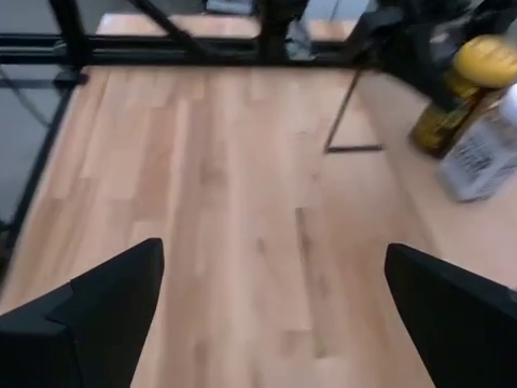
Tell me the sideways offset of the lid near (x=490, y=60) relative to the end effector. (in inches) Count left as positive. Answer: -8.0
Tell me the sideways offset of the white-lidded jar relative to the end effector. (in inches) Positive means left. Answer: -7.7
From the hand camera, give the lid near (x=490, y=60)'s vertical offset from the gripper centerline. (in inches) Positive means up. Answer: 2.4
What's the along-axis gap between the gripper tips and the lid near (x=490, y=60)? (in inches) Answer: 9.0
